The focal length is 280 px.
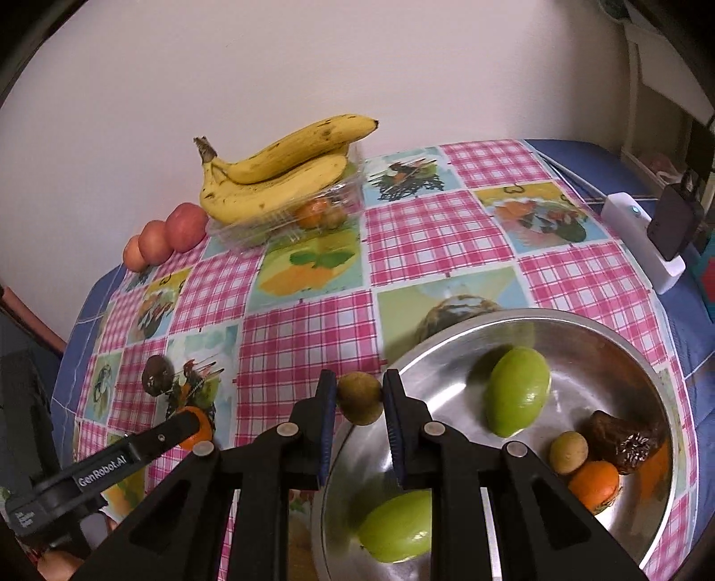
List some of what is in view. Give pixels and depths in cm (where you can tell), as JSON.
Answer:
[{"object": "brown kiwi", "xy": [359, 397], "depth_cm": 11.9}, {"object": "small kiwi", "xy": [569, 452], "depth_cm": 10.2}, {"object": "dark brown fruit", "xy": [626, 442]}, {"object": "steel bowl", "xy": [470, 325], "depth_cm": 15.2}, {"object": "clear plastic box", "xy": [286, 219]}, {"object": "black block", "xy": [675, 221]}]

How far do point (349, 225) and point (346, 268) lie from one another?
0.066 meters

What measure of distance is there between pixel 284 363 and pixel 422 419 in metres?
0.145

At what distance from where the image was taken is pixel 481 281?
0.193 metres

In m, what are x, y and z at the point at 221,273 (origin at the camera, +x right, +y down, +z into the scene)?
(-0.162, -0.041, 0.301)

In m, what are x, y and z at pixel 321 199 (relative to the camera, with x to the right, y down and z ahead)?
(-0.034, -0.104, 0.251)

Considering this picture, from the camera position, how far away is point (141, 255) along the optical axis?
0.383 m

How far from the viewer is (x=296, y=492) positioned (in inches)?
6.01

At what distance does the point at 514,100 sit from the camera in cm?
26.5

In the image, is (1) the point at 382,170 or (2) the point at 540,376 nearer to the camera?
(2) the point at 540,376

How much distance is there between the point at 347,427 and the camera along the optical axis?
140 millimetres

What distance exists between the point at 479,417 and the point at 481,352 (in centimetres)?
4.1

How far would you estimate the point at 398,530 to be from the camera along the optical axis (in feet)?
0.327

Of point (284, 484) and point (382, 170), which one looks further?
point (382, 170)

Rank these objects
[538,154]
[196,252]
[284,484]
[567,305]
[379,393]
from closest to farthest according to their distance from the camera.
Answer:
[284,484] < [379,393] < [567,305] < [538,154] < [196,252]

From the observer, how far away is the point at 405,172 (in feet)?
1.041

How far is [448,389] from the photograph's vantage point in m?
0.160

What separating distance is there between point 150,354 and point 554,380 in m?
0.407
